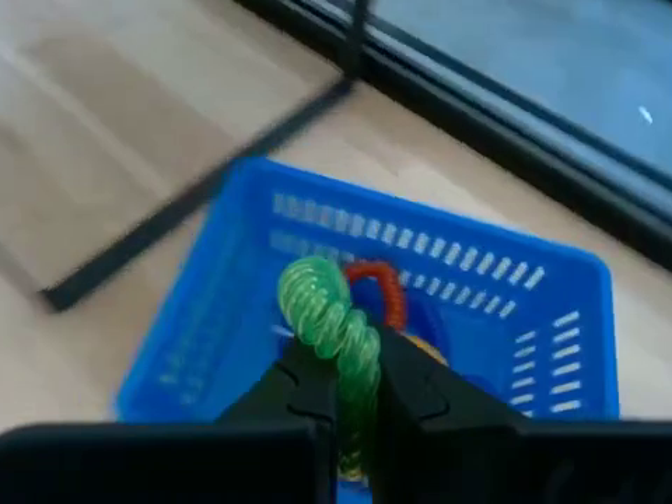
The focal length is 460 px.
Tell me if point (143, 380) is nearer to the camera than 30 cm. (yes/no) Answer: Yes
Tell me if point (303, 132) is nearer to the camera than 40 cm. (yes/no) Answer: Yes
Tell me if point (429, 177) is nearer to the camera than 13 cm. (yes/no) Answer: No
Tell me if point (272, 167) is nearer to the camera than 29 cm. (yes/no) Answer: Yes
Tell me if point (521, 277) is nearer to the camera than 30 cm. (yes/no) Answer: Yes
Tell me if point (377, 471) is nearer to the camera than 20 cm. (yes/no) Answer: Yes
